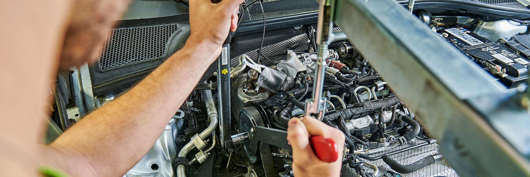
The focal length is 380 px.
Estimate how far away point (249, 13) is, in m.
1.555
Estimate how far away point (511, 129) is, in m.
0.425
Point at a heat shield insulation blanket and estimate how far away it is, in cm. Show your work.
Pixel: (281, 74)
Opposite edges: (259, 86), (301, 62)
Size in pixels = sqrt((301 - 259)**2 + (86 - 62)**2) = 48 px
Real size ~ 18.6 cm
Depth = focal length * real size / size in pixels = 380 * 18.6 / 48 = 147.3 cm
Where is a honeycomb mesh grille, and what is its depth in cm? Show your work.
Pixel: (135, 45)
Opposite edges: (98, 58), (179, 30)
Size in pixels = sqrt((179 - 98)**2 + (58 - 30)**2) = 86 px
Real size ~ 31.0 cm
Depth = focal length * real size / size in pixels = 380 * 31.0 / 86 = 137.0 cm
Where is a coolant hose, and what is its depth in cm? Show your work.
Pixel: (412, 165)
Opposite edges: (386, 163), (441, 158)
Size in pixels = sqrt((441 - 386)**2 + (163 - 158)**2) = 55 px
Real size ~ 18.1 cm
Depth = focal length * real size / size in pixels = 380 * 18.1 / 55 = 125.1 cm
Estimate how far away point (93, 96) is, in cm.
122.2
